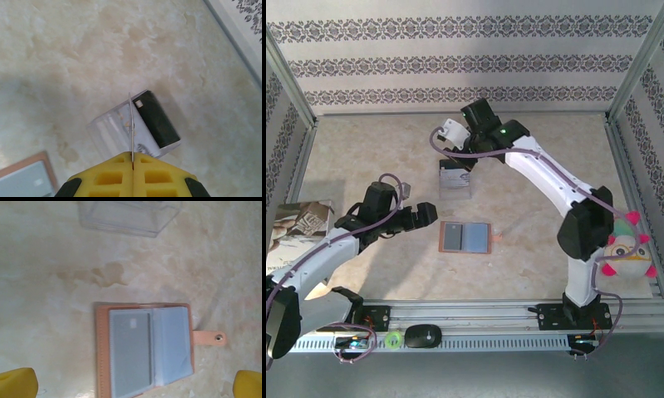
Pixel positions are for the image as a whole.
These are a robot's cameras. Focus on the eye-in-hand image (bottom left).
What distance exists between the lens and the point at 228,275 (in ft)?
1.277

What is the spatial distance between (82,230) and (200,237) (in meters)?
0.217

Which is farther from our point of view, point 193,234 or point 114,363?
point 193,234

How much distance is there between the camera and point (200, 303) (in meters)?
0.320

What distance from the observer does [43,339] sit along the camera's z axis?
16.8 centimetres

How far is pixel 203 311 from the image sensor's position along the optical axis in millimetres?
324

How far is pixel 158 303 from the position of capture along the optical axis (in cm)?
25.9

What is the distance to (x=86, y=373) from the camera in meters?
0.189

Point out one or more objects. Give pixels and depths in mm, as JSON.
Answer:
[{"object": "grey credit card", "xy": [131, 353], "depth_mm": 213}, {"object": "card holder", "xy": [101, 356], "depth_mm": 194}]

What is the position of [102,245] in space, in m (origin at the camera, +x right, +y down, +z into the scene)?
(-0.030, -0.057, 0.212)

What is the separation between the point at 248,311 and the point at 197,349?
213mm

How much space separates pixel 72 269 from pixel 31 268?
3.6 centimetres

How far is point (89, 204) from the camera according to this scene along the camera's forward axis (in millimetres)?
204

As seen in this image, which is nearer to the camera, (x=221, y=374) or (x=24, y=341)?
(x=24, y=341)

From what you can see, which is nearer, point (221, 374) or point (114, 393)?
point (114, 393)

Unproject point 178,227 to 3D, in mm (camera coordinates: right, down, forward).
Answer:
(70, -107, 296)

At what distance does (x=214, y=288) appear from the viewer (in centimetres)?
35.1

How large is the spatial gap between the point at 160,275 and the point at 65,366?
160 millimetres
